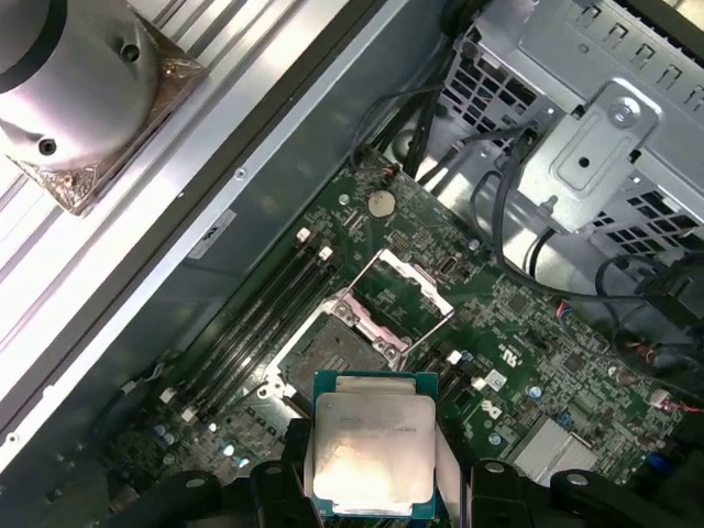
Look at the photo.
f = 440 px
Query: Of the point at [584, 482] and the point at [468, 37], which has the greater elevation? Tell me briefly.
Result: The point at [584, 482] is higher.
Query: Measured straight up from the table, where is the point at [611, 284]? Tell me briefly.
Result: It's 0.0 centimetres up.
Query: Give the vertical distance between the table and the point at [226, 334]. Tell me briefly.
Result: It's 2.3 centimetres up.
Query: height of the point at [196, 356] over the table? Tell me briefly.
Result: It's 2.3 centimetres up.
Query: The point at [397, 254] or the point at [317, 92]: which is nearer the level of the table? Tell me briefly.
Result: It's the point at [397, 254].
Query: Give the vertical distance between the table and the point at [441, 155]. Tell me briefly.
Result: It's 0.0 centimetres up.
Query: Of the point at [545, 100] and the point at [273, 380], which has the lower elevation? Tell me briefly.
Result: It's the point at [273, 380].
